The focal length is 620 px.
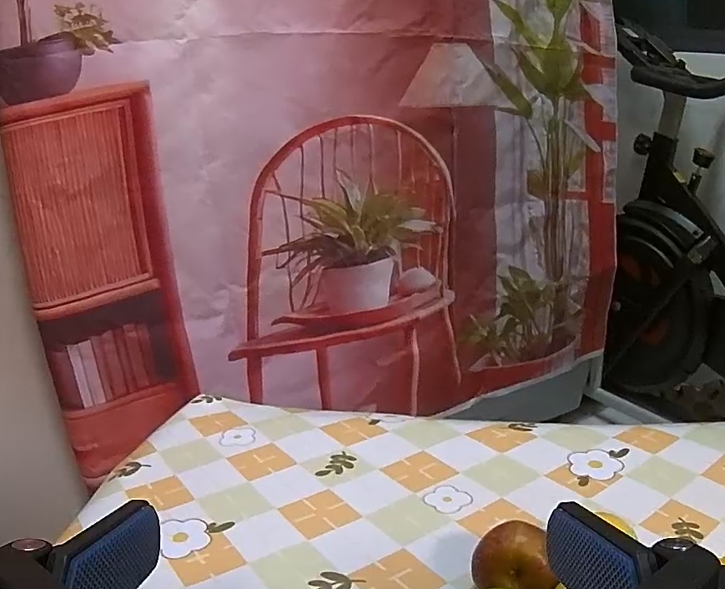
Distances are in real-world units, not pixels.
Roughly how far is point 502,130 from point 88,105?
76.4 centimetres

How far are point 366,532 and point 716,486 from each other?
1.097ft

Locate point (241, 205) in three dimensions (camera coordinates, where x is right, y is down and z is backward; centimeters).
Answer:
(-18.2, -13.6, -93.1)

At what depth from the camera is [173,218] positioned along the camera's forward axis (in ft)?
2.875

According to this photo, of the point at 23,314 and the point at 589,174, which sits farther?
the point at 589,174

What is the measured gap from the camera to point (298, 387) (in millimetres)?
1063

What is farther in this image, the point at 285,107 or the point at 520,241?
the point at 520,241

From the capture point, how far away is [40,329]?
2.628 ft

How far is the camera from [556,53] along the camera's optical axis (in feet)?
3.952

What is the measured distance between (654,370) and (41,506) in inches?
59.00

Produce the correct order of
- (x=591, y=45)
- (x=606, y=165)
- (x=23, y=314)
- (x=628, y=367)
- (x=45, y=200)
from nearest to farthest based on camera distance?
(x=45, y=200), (x=23, y=314), (x=591, y=45), (x=606, y=165), (x=628, y=367)

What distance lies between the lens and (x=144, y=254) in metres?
0.862

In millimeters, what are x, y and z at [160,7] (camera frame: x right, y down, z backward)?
(-282, -415, -792)

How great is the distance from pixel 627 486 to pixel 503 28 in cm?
91.7

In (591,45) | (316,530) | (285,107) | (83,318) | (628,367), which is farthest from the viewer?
(628,367)

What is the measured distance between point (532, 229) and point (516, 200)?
84 millimetres

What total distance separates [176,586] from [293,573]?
3.70 inches

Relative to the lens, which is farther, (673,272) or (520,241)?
(673,272)

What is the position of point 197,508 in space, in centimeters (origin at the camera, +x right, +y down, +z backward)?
(-15.1, 19.3, -53.3)

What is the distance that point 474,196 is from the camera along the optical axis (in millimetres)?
1177

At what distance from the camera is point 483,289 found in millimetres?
1242

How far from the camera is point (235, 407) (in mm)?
732

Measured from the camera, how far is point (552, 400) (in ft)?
4.737
